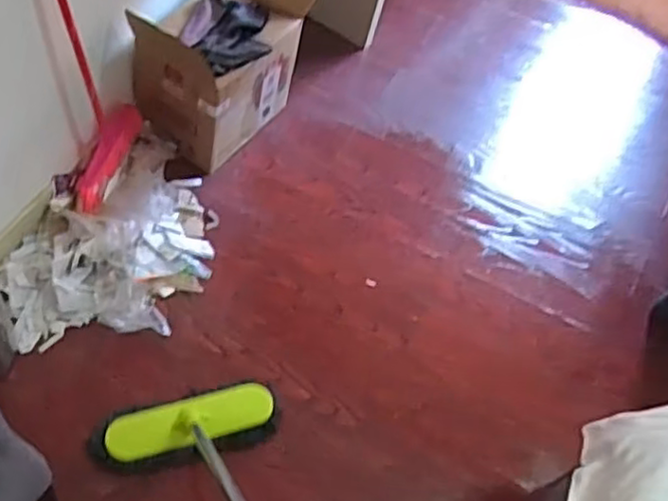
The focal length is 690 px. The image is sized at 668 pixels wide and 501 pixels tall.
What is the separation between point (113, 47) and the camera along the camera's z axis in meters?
1.652

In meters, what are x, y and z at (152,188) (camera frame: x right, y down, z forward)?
(-0.471, -0.162, 1.745)

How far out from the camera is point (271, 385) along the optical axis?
152.2 cm

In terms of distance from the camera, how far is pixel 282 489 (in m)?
1.395

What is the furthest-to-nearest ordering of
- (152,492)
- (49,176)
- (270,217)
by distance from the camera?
1. (270,217)
2. (49,176)
3. (152,492)

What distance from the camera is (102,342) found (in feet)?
4.898

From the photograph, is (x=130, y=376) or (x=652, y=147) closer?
(x=130, y=376)

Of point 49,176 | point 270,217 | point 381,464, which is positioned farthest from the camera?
point 270,217

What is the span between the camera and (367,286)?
67.83 inches

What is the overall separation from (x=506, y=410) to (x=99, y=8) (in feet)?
4.268

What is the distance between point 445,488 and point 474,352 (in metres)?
0.344

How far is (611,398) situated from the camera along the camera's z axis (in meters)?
1.694

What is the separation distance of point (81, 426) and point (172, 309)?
1.190 feet

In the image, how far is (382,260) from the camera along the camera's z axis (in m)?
1.776

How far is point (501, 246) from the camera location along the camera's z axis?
6.296 feet

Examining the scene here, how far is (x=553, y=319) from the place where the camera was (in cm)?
177.6

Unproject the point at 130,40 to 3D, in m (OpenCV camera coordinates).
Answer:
(-0.502, -0.517, 1.670)

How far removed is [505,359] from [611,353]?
233mm

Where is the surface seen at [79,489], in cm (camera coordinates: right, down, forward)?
(-51.0, 48.2, 128.4)

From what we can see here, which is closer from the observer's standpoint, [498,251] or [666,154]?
[498,251]

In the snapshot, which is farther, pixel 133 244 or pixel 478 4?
pixel 478 4

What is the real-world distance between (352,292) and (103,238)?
0.610 m

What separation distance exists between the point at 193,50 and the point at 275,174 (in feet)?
1.398
